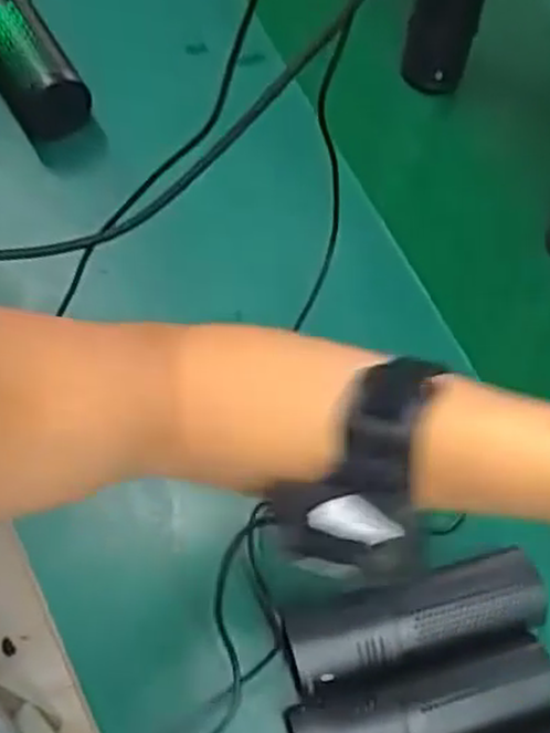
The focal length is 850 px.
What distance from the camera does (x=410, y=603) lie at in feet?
1.669

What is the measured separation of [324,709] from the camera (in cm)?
48.2

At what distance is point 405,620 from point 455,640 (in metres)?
0.034

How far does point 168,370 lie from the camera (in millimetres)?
359

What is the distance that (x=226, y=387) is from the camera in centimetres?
35.8

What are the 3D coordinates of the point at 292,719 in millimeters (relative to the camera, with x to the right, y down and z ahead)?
(10, 210, 482)

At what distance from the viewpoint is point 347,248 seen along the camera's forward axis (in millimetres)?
696

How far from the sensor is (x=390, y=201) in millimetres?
838

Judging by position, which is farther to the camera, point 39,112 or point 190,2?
point 190,2

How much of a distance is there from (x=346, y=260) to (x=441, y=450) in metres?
0.400

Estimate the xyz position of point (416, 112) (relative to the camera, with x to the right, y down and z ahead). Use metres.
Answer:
(0.130, -0.223, 0.803)

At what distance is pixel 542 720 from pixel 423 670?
0.079 metres

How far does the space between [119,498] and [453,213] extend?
17.49 inches

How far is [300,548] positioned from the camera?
0.344 m

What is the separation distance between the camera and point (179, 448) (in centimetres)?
34.5

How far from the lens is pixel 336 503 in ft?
1.070

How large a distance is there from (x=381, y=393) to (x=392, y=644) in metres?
0.221

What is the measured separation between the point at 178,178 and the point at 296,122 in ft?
0.939

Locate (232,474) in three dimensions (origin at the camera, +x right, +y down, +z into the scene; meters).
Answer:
(-0.017, 0.046, 0.356)
